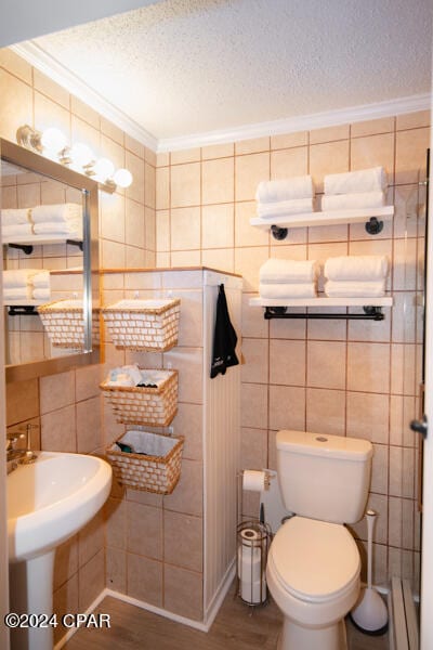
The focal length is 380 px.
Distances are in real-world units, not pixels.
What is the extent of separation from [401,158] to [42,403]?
79.8 inches

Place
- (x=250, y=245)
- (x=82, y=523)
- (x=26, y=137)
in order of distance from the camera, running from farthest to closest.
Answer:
(x=250, y=245)
(x=26, y=137)
(x=82, y=523)

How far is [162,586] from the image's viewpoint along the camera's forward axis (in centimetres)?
186

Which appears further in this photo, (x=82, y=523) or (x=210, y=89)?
(x=210, y=89)

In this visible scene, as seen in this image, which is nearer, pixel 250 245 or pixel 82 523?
pixel 82 523

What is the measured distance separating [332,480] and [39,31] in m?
1.94

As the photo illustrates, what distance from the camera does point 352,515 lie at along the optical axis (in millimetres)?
1802

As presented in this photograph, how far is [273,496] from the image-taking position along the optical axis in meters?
2.18

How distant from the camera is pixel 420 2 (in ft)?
4.17

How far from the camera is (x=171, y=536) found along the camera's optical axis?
6.00ft

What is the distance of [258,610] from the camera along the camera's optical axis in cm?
190

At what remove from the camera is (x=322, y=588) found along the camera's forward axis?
1398 millimetres

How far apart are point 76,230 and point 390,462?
6.20 feet

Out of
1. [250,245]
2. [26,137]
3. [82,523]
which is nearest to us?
[82,523]

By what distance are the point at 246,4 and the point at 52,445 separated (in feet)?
5.97

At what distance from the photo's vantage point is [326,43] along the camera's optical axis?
1478 mm

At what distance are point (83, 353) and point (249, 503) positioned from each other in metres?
1.33

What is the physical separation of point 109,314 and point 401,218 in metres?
1.49

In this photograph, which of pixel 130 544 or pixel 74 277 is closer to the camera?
pixel 74 277

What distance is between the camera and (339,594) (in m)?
1.40

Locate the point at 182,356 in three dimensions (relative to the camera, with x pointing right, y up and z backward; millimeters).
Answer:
(-155, -145, -1745)

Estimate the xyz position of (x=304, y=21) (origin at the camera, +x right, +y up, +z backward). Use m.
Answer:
(0.31, 1.08, -1.36)

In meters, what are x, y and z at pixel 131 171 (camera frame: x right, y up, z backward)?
(-0.48, 0.86, -2.16)
